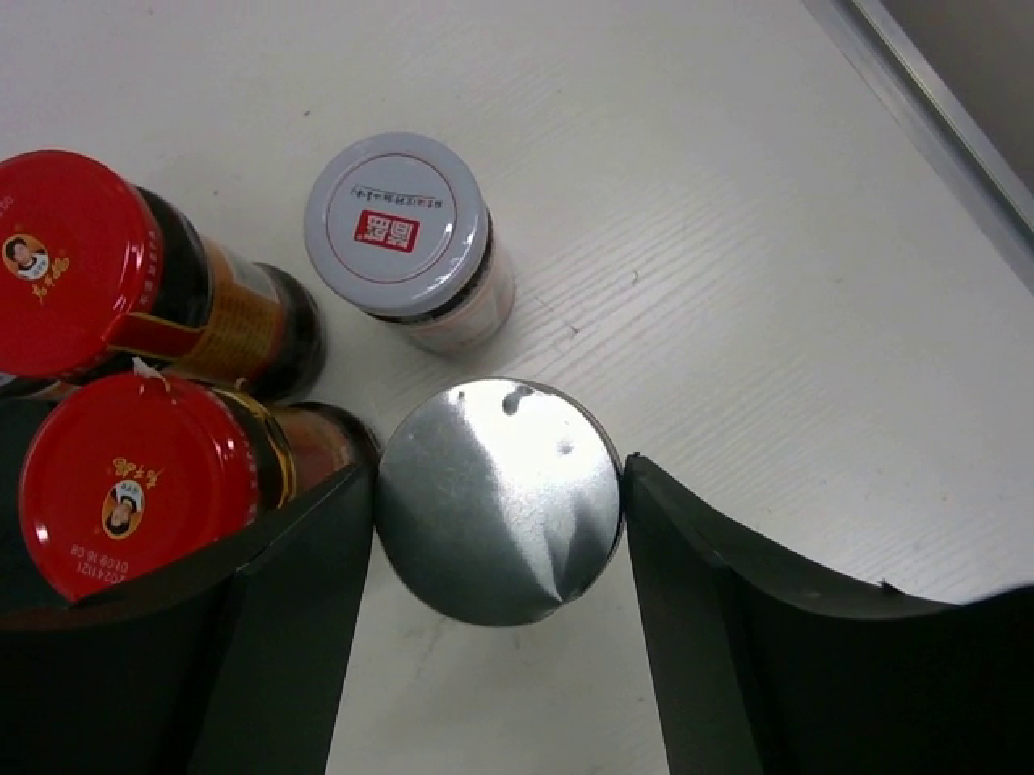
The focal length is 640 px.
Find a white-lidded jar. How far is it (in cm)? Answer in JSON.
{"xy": [399, 238], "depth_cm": 20.9}
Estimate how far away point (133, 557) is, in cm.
16.7
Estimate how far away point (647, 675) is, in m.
0.28
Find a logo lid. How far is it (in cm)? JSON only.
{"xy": [138, 472], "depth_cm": 16.8}
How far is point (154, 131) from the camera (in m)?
0.33
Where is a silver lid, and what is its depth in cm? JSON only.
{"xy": [496, 504], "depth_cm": 14.2}
